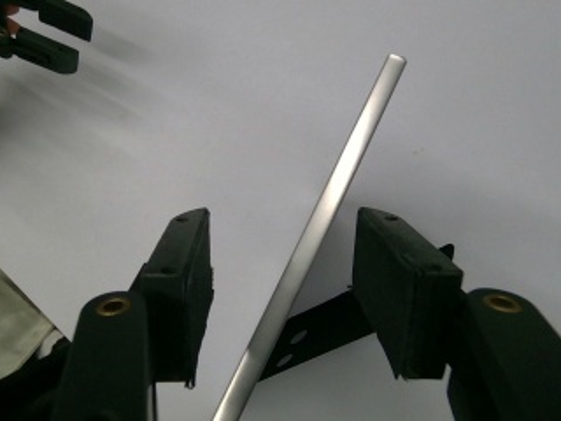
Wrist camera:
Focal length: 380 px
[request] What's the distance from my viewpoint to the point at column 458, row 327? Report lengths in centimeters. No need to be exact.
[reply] 7 cm
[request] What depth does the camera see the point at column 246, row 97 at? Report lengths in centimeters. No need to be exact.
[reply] 32 cm
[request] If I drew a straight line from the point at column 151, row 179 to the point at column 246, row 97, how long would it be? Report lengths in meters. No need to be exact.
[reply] 0.10 m
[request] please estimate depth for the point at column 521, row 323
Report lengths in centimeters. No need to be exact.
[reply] 7 cm
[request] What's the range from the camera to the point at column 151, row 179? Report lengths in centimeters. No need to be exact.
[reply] 31 cm
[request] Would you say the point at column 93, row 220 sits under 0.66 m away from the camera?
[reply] Yes
